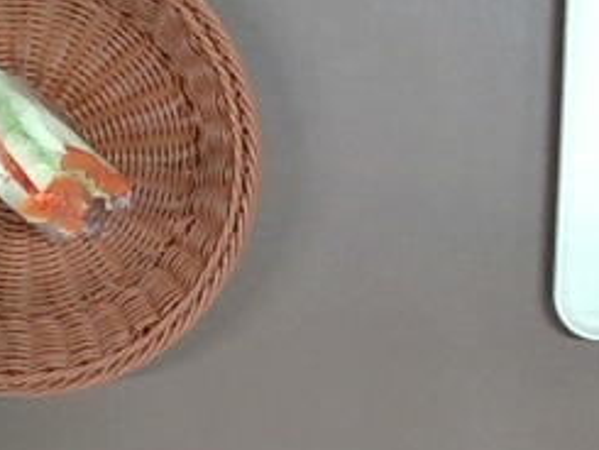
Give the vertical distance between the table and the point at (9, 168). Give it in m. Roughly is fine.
0.12 m.
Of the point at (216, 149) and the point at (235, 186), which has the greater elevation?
The point at (235, 186).
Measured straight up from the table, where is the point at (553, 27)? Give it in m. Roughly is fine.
0.00 m.
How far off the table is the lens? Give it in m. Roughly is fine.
0.63 m.
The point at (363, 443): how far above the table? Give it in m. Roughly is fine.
0.00 m.
